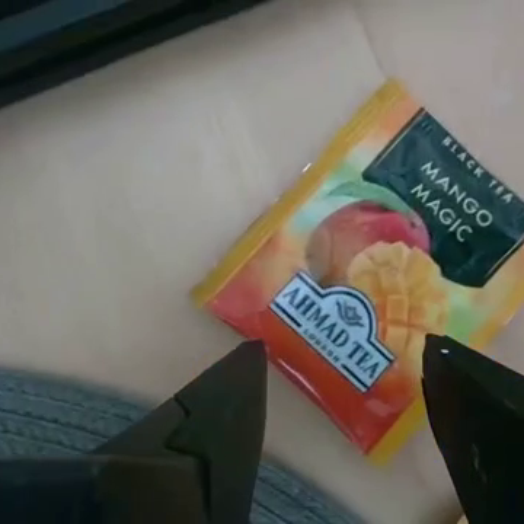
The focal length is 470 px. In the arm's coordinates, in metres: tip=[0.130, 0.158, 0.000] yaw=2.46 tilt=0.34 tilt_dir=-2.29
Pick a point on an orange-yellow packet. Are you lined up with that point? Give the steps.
Orange-yellow packet: at (382, 297)
Spot straight below the gripper: (334, 337)
Gap right in the image: about 0.012 m
Gap up in the image: about 0.010 m
Image right, in the arm's axes = (cos(yaw), sin(yaw)) = (cos(2.46), sin(2.46)) = (-0.777, 0.630)
Image up, in the arm's axes = (-sin(yaw), cos(yaw)) = (-0.630, -0.777)
Move = gap right * image right + gap up * image up = 0.012 * (-0.777, 0.630) + 0.010 * (-0.630, -0.777) = (-0.016, 0.000) m
New position = tip + move = (0.130, 0.158) + (-0.016, 0.000) = (0.114, 0.158) m
Length of the move = sqrt((-0.016)^2 + 0.000^2) = 0.016 m
Lined up (within 0.02 m)? 0.016 < 0.02, so yes
